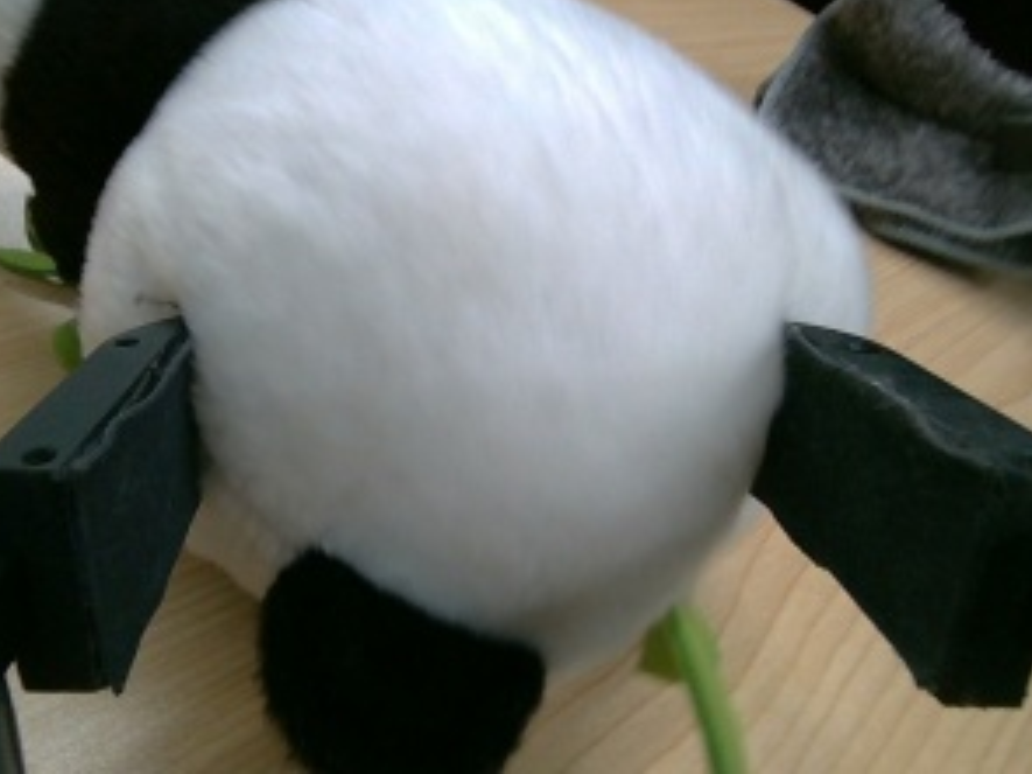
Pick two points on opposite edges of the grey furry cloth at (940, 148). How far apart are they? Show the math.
Actual size ≈ 9.2 cm
Edge pixels: (875, 229), (1005, 69)
Size in the image = sqrt((1005 - 875)^2 + (229 - 69)^2) = 206 px
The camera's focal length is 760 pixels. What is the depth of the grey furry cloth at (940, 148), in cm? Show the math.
Distance from the camera = focal length * actual size / size in the image = 760 * 9.2 / 206 = 33.9 cm
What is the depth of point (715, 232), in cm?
9.3
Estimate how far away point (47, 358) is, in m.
0.185
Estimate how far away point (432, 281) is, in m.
0.084
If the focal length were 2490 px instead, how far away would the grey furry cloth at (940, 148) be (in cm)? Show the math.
Distance from the camera = focal length * actual size / size in the image = 2490 * 9.2 / 206 = 111.2 cm
